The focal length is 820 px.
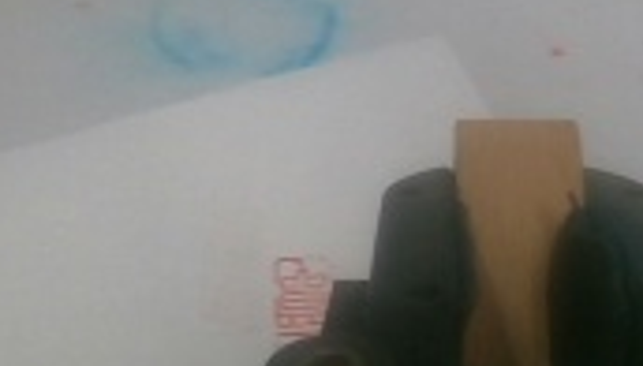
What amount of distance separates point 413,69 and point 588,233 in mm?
134

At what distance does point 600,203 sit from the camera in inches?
3.69

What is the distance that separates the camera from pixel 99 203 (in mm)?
196

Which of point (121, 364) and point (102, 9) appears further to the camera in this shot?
point (102, 9)

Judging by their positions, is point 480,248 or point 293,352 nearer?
point 293,352

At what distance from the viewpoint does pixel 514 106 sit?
21.0 centimetres

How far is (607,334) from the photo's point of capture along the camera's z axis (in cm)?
7.8

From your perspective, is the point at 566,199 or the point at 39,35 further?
the point at 39,35

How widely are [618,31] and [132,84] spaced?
0.434ft

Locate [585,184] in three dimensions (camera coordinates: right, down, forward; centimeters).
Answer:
(3.4, 0.0, 10.0)

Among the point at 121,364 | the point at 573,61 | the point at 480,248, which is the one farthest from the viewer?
the point at 573,61

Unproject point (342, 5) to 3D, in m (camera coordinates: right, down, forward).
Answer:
(0.007, -0.049, 0.228)

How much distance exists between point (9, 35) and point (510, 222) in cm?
16.7

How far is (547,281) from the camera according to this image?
0.09 m

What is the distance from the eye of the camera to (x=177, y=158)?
202mm

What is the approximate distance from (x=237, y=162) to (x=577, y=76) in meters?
0.09

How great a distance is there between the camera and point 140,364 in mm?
175

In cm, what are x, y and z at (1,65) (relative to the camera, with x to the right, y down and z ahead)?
(-7.8, -2.9, 21.8)

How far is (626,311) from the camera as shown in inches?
3.01

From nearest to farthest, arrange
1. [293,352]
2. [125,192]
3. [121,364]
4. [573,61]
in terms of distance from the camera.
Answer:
1. [293,352]
2. [121,364]
3. [125,192]
4. [573,61]

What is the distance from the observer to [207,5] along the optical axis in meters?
0.23

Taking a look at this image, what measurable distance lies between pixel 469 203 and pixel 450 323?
0.99 inches
